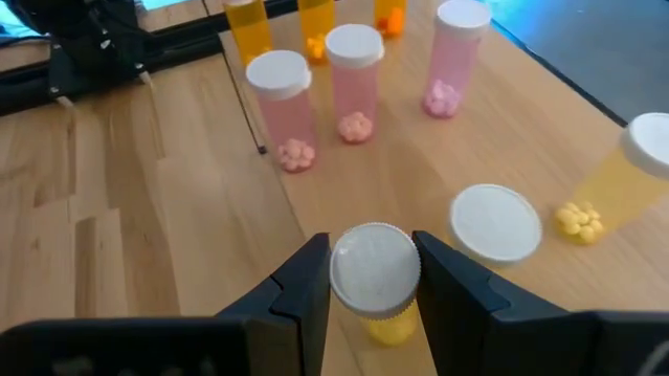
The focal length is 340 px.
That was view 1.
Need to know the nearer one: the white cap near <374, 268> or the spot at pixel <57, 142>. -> white cap near <374, 268>
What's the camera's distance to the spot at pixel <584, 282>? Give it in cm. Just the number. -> 14.8
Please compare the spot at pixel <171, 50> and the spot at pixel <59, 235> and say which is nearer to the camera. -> spot at pixel <59, 235>
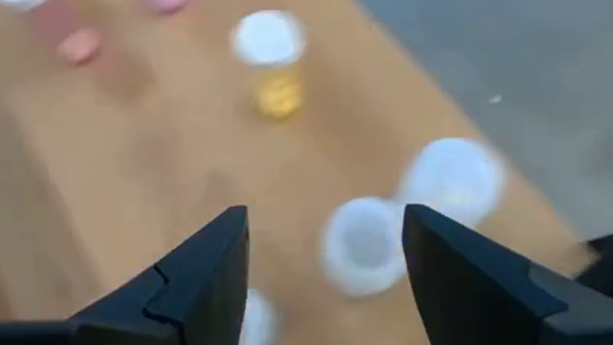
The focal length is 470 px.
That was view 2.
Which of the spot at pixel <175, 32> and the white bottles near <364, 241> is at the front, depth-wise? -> white bottles near <364, 241>
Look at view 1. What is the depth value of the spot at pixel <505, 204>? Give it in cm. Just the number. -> 10.3
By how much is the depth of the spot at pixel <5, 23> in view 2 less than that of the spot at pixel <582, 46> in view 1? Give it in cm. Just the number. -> 152.2
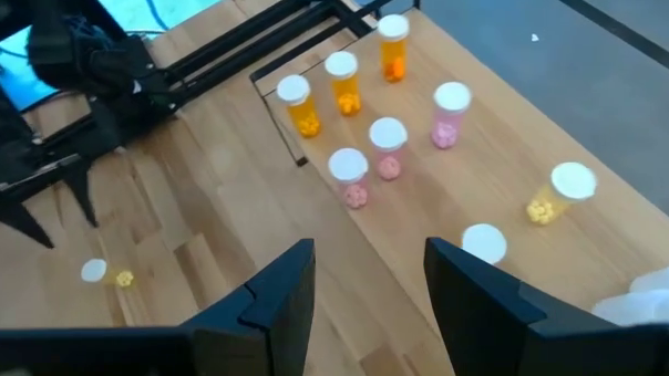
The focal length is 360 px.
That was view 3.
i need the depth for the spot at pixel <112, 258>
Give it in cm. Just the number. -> 49.3
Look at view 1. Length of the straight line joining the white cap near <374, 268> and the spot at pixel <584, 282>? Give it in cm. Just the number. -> 11.7
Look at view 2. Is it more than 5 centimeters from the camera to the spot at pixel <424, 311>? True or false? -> True
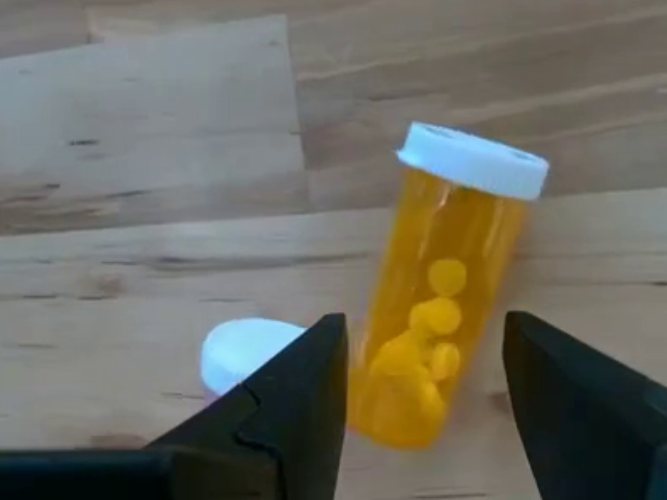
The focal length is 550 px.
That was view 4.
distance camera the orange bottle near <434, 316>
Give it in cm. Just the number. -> 10.2
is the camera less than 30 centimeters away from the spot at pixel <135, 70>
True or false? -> True
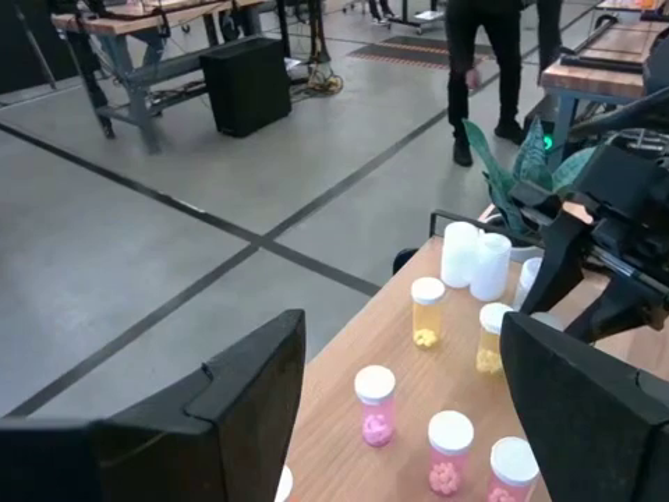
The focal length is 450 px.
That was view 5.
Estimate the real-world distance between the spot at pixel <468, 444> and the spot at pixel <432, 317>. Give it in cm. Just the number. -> 13.1
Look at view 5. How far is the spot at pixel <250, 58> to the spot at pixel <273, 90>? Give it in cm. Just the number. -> 32.0
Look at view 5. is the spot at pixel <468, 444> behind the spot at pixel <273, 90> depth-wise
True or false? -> False
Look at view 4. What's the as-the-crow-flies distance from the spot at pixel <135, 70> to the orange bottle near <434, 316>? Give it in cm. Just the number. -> 9.2
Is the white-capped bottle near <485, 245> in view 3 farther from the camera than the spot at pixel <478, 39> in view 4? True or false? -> True
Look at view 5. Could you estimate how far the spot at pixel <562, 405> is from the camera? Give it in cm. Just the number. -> 7.6
